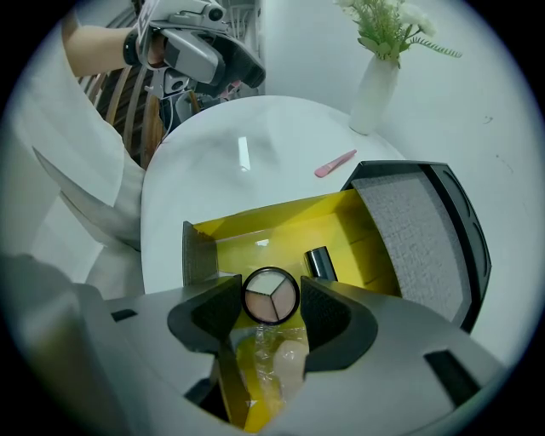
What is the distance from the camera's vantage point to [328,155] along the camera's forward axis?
0.670 ft

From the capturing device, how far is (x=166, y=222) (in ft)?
0.489

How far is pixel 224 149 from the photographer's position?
0.212 m

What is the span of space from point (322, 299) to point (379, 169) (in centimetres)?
11.5

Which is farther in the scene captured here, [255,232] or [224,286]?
[255,232]

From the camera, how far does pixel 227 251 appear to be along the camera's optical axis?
5.08 inches

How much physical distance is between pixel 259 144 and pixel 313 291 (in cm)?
23.4

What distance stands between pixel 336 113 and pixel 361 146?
167 mm

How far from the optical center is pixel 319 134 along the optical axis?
0.233m

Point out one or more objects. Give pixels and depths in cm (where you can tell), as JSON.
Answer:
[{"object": "round three-shade compact", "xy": [270, 296]}, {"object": "dark lipstick tube", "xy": [318, 261], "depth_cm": 10.7}]

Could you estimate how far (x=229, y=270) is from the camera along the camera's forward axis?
0.396ft

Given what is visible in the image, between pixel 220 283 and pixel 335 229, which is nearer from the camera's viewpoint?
pixel 220 283

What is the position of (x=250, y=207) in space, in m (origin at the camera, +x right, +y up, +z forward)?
(-0.027, 0.010, 0.160)

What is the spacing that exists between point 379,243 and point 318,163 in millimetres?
147

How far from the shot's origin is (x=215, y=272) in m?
0.115

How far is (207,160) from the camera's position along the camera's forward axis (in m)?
0.200

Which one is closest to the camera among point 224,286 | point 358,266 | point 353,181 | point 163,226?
point 224,286

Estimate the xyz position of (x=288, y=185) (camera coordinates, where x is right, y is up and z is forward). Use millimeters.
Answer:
(22, 42, 175)
